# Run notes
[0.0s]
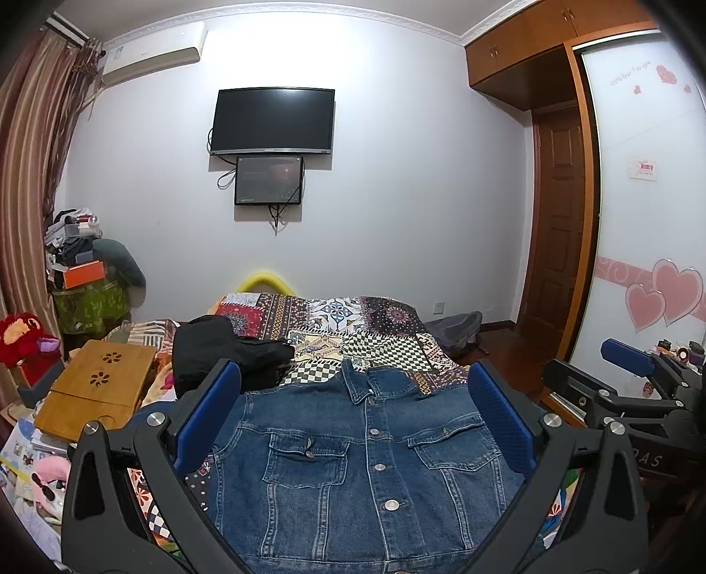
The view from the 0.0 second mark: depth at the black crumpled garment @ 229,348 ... 52.6 cm
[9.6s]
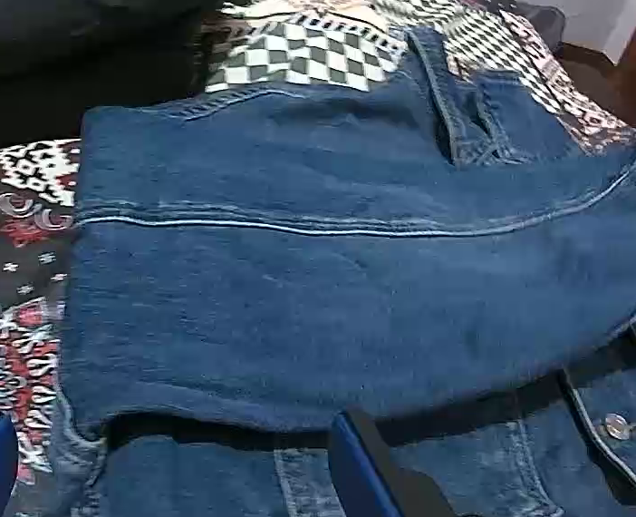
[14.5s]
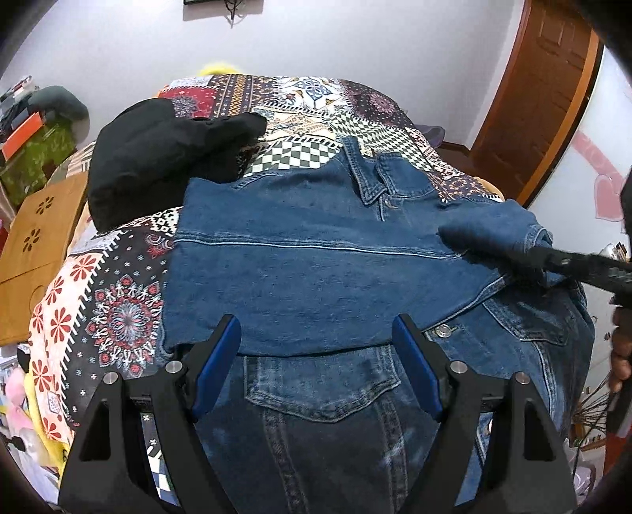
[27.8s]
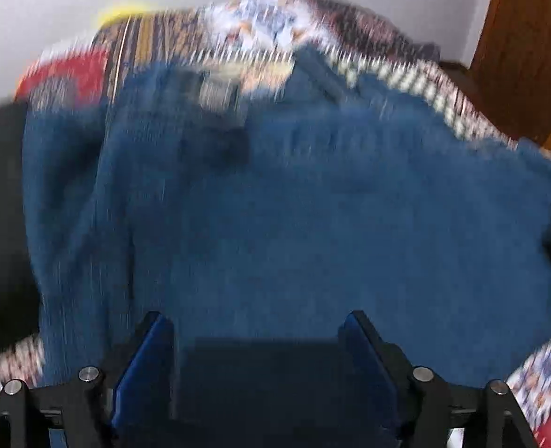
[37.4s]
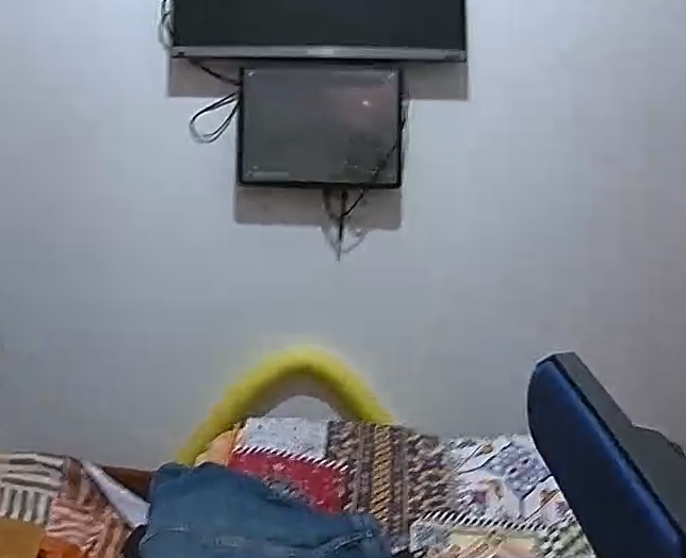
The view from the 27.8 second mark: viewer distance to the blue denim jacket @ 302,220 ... 16.0 cm
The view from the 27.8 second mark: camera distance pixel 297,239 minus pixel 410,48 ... -30.1 cm
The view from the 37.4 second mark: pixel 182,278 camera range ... 159.6 cm
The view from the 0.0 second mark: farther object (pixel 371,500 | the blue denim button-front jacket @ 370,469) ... the blue denim button-front jacket @ 370,469
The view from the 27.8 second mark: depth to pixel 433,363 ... 13.7 cm
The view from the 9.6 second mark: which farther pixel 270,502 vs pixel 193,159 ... pixel 193,159
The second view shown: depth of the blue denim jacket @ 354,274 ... 24.6 cm
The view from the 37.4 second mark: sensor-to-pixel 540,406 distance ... 11.7 cm
